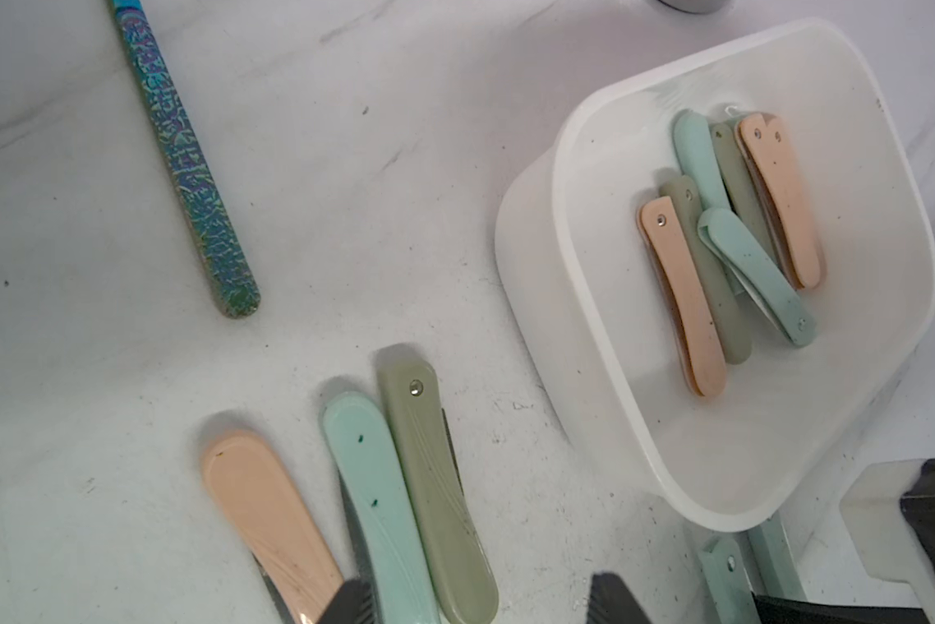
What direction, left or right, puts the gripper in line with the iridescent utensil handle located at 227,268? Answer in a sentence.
I'd say left.
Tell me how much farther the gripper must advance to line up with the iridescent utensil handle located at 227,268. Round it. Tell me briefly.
11 cm.
